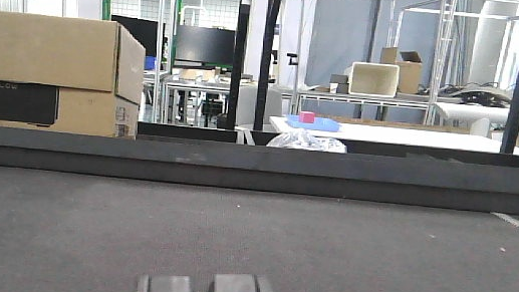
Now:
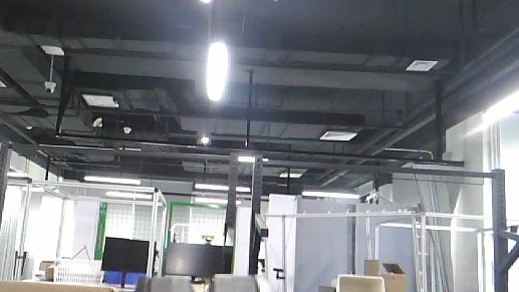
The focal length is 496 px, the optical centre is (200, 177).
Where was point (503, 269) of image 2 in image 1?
out of view
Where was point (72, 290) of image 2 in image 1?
[76, 24]
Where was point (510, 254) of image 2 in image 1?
out of view
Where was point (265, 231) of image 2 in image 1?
out of view
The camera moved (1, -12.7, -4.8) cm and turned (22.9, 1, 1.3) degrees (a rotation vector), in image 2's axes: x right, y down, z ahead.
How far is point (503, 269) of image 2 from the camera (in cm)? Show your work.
Same point in image 1: out of view, so can't triangulate
Depth ≈ 204.1 cm
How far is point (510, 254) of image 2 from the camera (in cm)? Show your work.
Same point in image 1: out of view, so can't triangulate
Depth ≈ 195.8 cm
